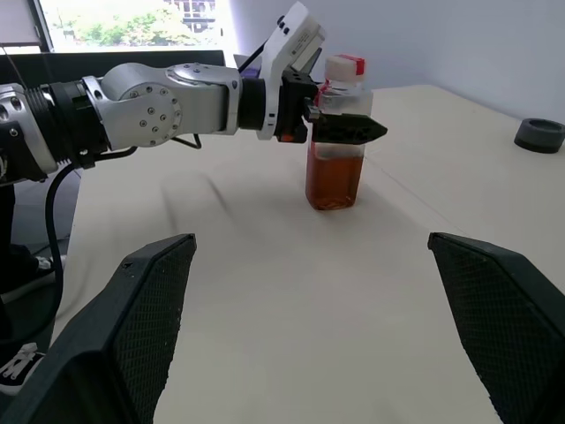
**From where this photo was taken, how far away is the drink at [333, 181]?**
The drink at [333, 181] sits about 15.1 in away.

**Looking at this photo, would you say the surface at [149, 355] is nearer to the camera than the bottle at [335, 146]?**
yes

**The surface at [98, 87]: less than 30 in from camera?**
yes

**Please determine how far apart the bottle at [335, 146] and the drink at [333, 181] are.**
They're about 1.7 in apart.

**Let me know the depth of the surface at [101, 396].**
2.3 in or so.

